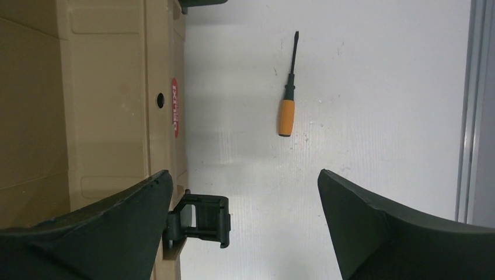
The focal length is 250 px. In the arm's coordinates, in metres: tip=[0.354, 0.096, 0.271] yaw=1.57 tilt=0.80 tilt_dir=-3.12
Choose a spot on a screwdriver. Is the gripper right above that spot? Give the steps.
Screwdriver: pixel (288, 107)
Spot straight below the gripper: (251, 140)
Error right in the picture ≈ 0.056 m
Error up in the picture ≈ 0.051 m
Picture right, in the arm's axes = (cos(yaw), sin(yaw)) = (cos(1.57), sin(1.57)) = (0.001, 1.000)
Picture up, in the arm's axes = (-sin(yaw), cos(yaw)) = (-1.000, 0.001)
Move = error right · picture right + error up · picture up = 0.056 · (0.001, 1.000) + 0.051 · (-1.000, 0.001) = (-0.051, 0.056) m
Goal = tip + move = (0.354, 0.096) + (-0.051, 0.056) = (0.303, 0.152) m
Distance to move = √((-0.051)² + 0.056²) = 0.076 m
Lined up (within 0.02 m)? 0.076 ≥ 0.02, so no
